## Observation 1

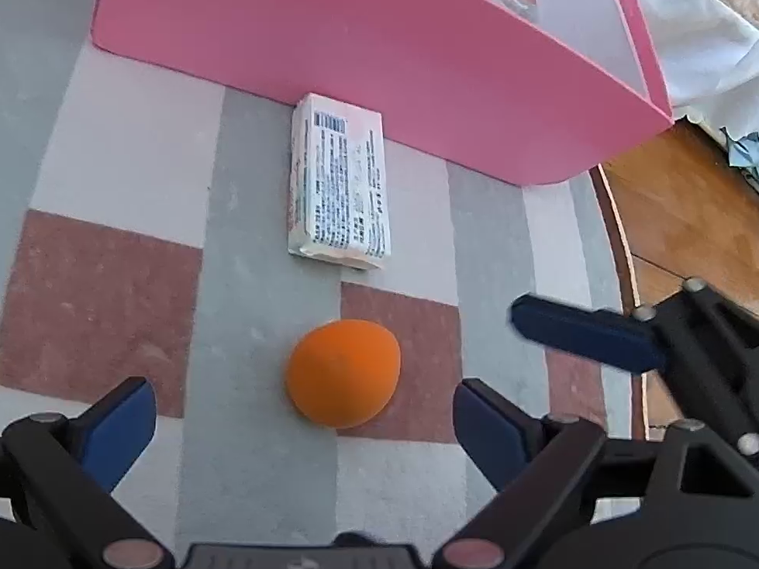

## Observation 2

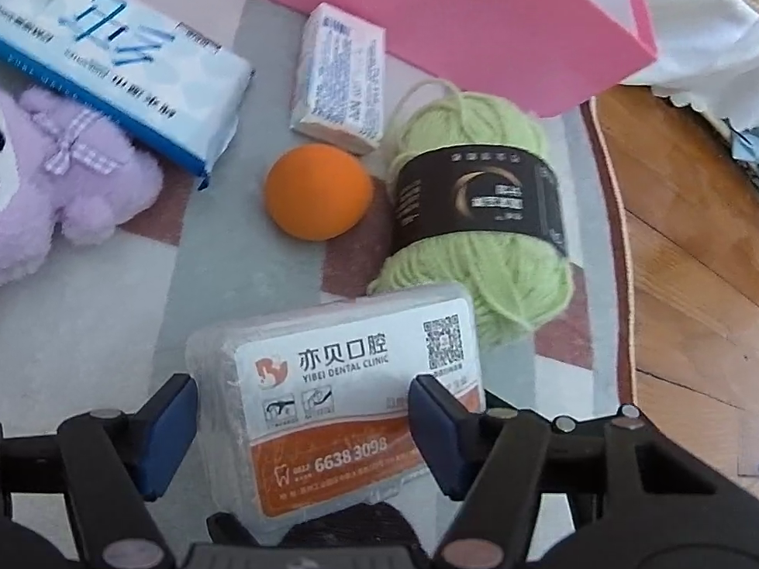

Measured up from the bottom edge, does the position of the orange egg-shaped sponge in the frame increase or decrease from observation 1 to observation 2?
increase
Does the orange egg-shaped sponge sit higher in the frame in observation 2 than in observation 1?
yes
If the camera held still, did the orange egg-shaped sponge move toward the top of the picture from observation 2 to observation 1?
no
